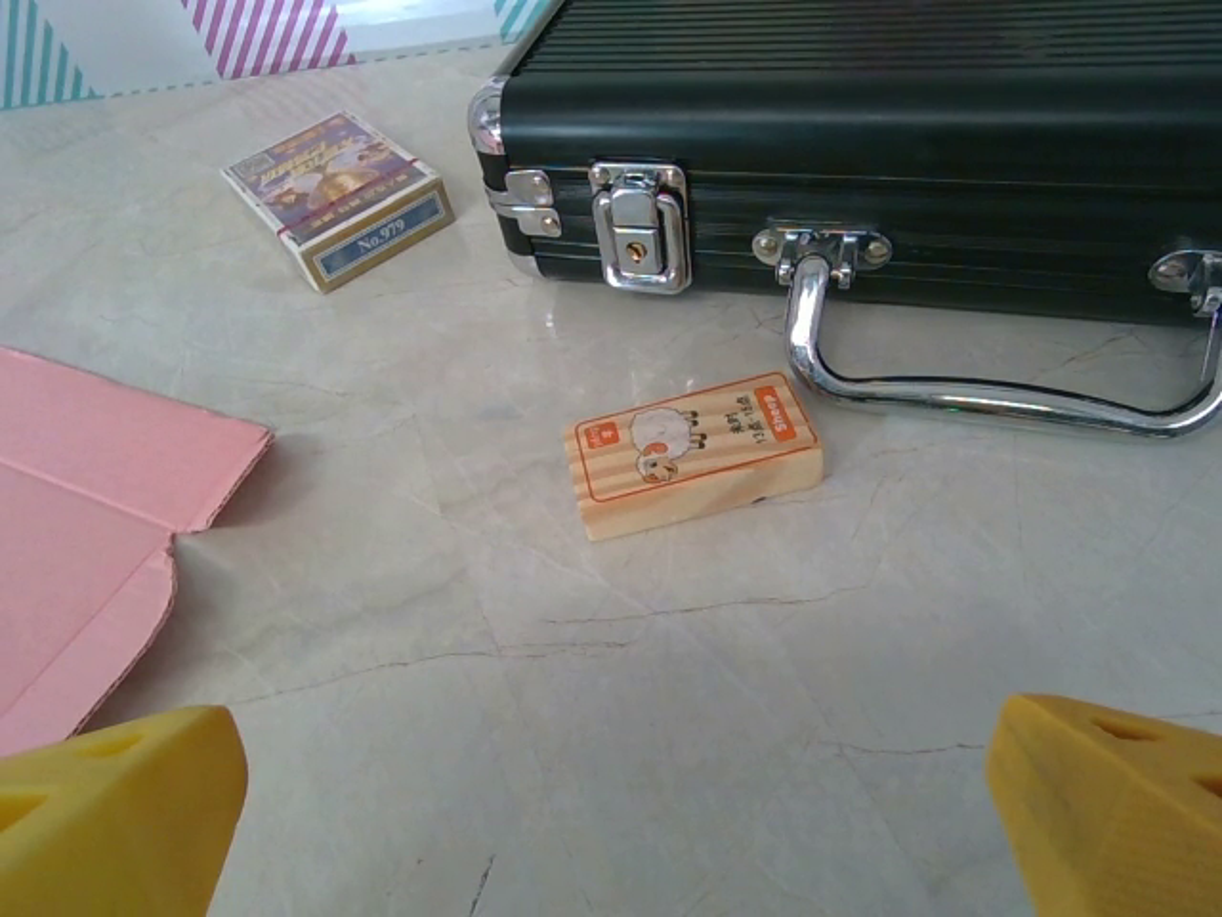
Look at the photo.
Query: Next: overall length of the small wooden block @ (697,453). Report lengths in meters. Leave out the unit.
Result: 0.059
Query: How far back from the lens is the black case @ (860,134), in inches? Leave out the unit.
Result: 7.1
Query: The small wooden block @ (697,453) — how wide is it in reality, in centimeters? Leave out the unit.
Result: 3.1
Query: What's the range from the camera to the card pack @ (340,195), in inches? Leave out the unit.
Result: 10.9
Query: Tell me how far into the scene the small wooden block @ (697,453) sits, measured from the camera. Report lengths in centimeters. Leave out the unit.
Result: 18.2
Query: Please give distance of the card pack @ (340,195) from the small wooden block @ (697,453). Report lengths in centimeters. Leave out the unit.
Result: 18.2
